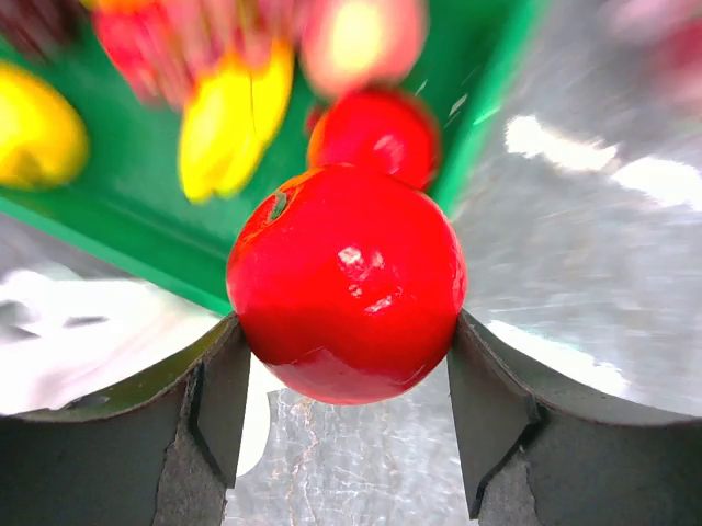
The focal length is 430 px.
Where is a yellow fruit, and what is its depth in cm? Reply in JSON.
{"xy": [42, 130], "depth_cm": 29.6}
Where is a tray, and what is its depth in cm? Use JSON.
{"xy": [127, 214], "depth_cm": 34.7}
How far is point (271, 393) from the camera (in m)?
0.359
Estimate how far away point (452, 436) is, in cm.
33.5
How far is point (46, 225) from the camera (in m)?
0.295
